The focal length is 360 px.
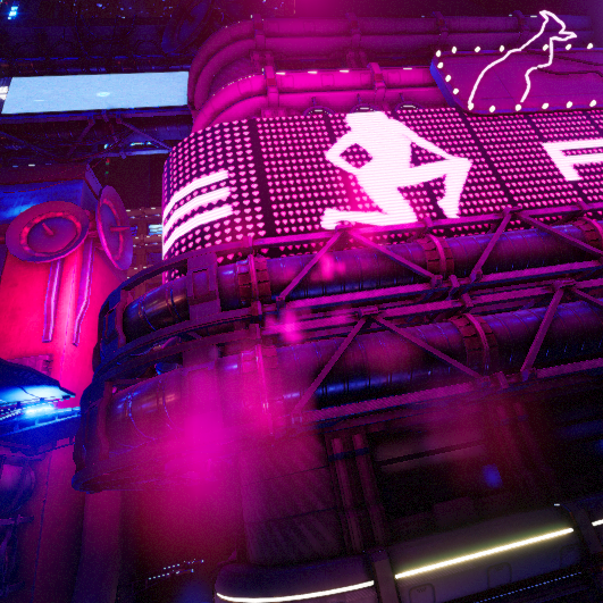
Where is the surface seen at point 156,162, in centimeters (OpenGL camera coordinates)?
(-2661, 2552, -6684)

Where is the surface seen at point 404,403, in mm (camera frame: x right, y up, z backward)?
(2115, -2074, -7407)

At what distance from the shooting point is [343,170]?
12.8 m

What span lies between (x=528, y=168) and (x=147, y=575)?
85.7 feet

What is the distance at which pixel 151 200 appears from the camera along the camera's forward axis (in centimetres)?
6218

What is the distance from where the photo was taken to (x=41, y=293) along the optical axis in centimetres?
2002

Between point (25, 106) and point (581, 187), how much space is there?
3176cm

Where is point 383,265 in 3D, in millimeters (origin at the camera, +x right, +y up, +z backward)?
(2168, 968, -9506)

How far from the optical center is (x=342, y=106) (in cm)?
1712

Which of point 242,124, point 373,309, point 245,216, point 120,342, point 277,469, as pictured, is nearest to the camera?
point 373,309

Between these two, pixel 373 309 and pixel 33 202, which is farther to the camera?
pixel 33 202

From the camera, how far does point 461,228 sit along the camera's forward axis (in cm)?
1186

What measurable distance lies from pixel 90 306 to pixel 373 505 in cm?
1987

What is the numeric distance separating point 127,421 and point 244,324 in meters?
3.31

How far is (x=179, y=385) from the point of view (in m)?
7.76

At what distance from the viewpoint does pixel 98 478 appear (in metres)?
9.76

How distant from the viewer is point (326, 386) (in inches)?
307

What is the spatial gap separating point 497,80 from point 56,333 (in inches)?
967

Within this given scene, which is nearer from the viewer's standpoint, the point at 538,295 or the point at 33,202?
the point at 538,295

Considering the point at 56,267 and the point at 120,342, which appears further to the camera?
the point at 56,267

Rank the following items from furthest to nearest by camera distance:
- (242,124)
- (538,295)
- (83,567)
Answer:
(83,567) → (242,124) → (538,295)

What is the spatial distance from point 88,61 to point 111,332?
2709 centimetres

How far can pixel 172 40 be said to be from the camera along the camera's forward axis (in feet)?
74.3
